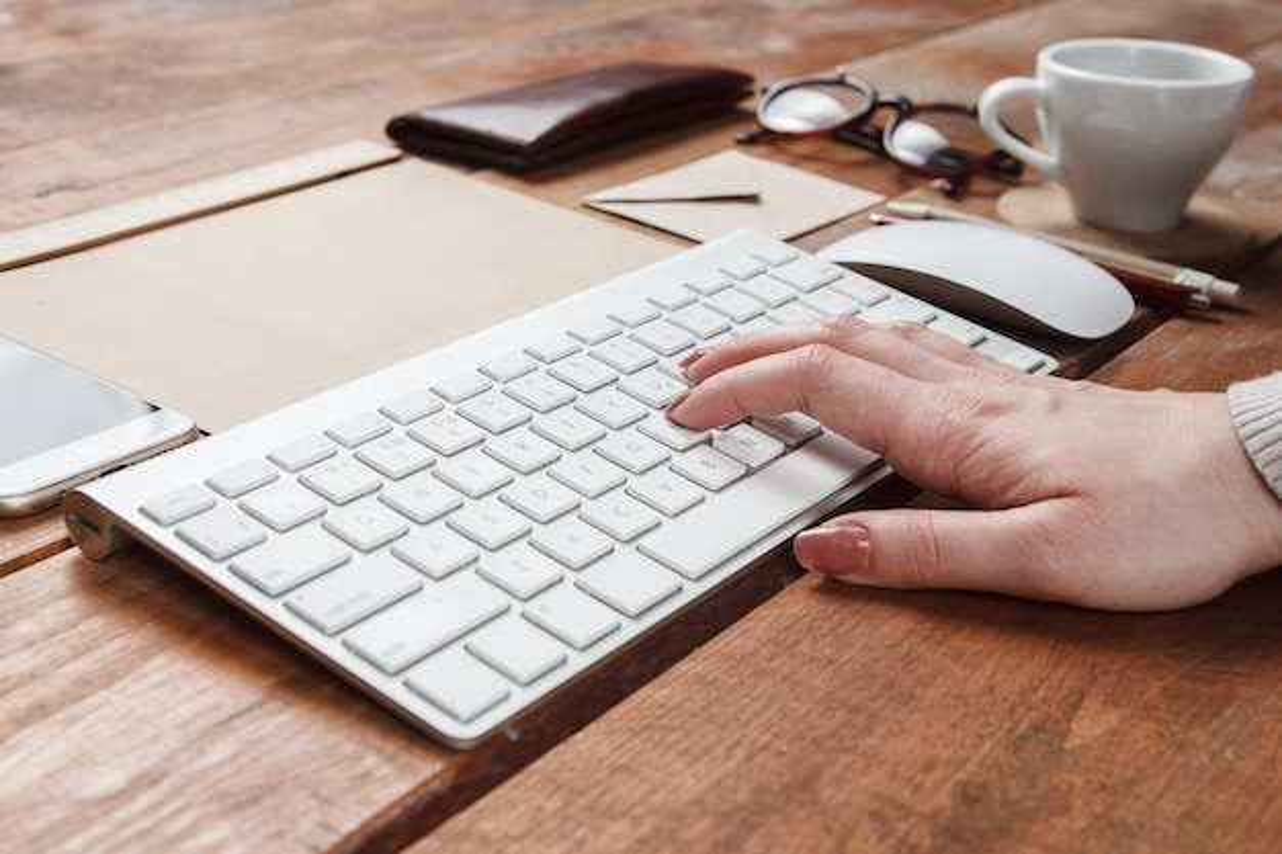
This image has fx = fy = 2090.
* **front-most of the white coffee cup, the eyeglasses:** The white coffee cup.
* **the white keyboard len:** 25.9 cm.
* **farther from camera (the brown leather wallet vs the white computer mouse):** The brown leather wallet.
